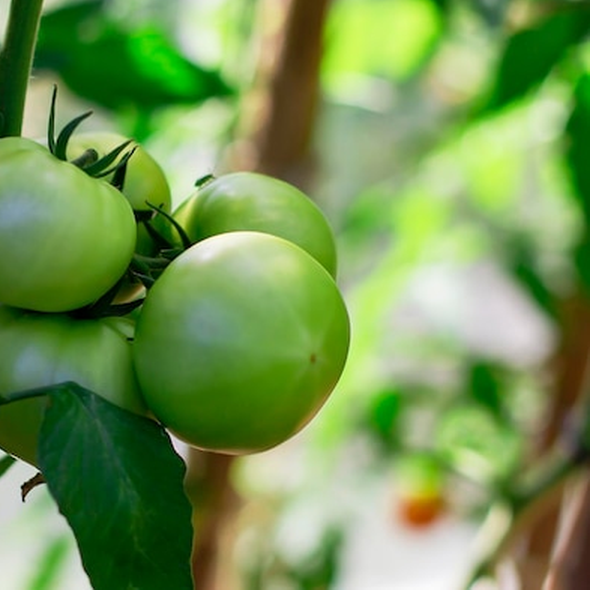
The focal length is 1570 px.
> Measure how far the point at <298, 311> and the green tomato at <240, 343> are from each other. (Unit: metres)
roughly 0.020 m
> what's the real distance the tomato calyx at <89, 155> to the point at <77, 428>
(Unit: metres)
roughly 0.097 m
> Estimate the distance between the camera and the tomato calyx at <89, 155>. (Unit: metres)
roughly 0.507 m
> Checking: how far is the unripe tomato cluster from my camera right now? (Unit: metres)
roughly 0.467 m
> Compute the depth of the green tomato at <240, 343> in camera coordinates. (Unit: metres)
roughly 0.465 m
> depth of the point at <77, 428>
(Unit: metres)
roughly 0.456 m
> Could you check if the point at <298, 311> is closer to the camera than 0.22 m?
no
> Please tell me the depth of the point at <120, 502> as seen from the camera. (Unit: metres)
roughly 0.455 m
